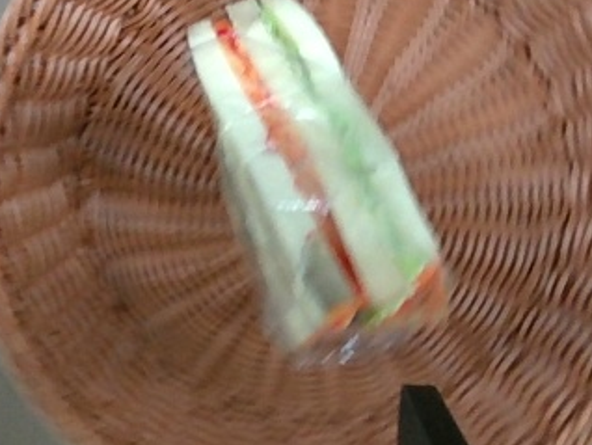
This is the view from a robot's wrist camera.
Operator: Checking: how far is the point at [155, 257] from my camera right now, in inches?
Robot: 13.1
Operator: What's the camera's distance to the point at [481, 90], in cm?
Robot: 31.4
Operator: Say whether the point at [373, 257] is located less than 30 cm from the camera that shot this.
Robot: Yes.
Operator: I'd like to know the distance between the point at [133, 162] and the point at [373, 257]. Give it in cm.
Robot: 15.2
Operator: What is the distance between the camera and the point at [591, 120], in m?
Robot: 0.304
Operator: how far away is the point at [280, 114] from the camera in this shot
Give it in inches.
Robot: 9.9
